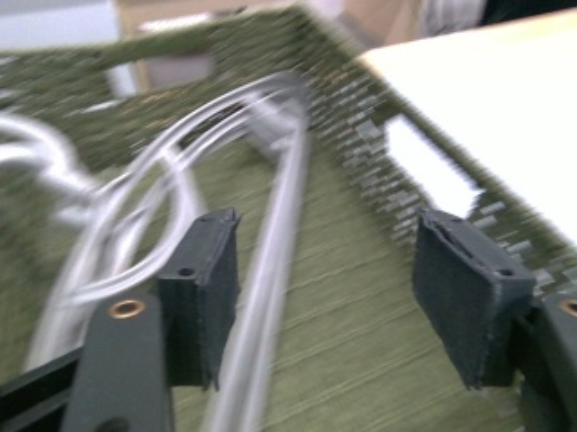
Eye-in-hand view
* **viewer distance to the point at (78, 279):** 0.267 m.
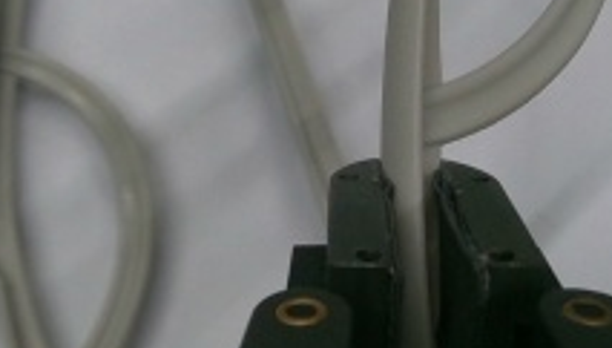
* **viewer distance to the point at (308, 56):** 0.216 m.
